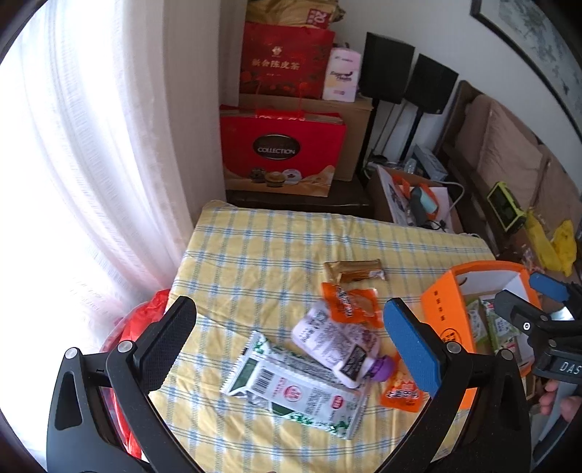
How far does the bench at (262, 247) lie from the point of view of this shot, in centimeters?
30.8 centimeters or so.
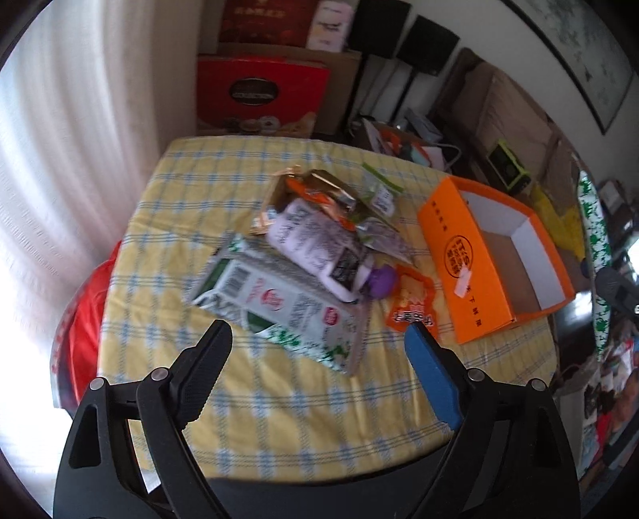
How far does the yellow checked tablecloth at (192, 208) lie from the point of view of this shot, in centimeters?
22.9 centimeters or so.
